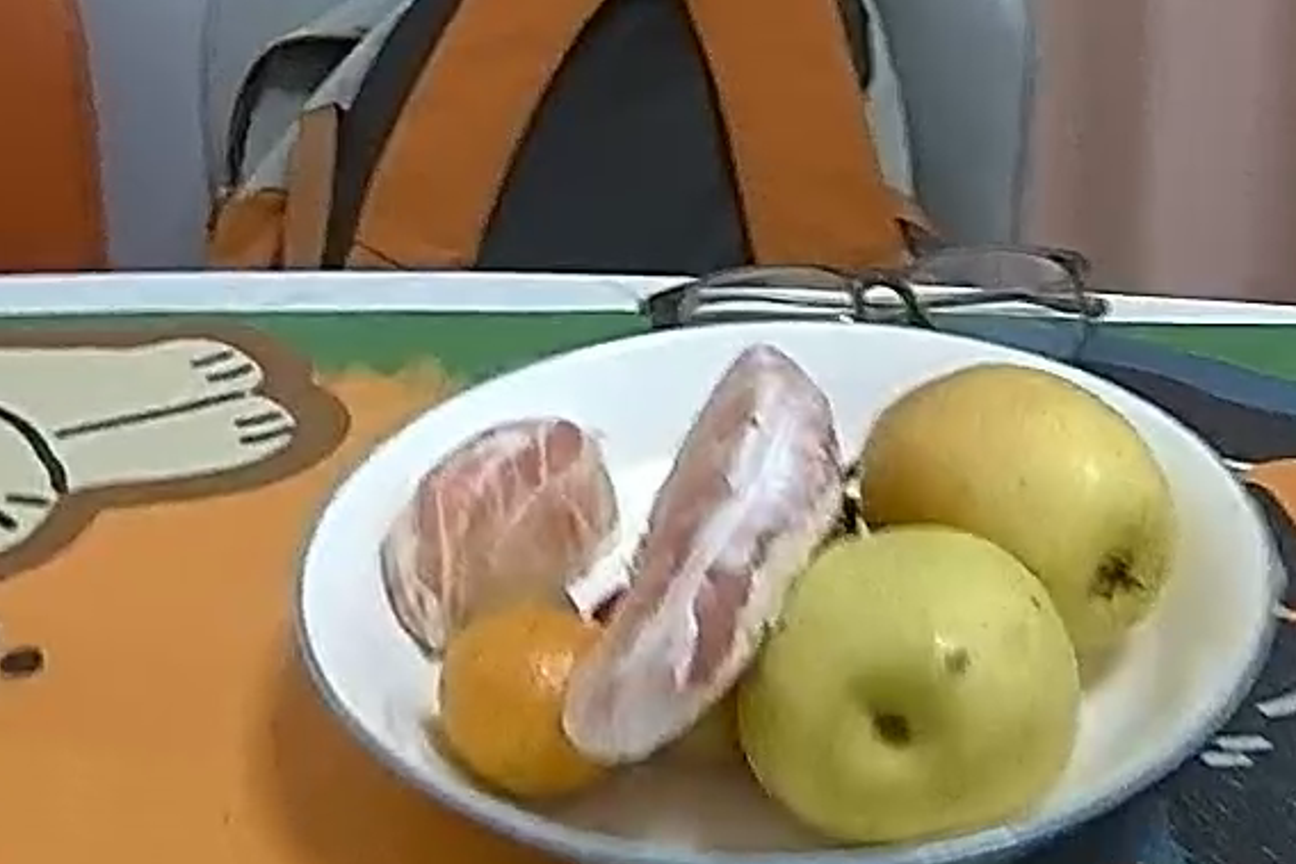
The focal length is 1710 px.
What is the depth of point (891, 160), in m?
0.78
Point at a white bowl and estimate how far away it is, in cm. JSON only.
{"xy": [1208, 596], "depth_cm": 32.3}
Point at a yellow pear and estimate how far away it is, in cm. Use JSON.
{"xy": [1005, 452], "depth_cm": 32.8}
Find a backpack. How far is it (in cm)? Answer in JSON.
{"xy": [624, 92], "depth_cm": 80.2}
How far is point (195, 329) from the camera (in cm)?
57.2
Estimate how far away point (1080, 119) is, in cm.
152.9
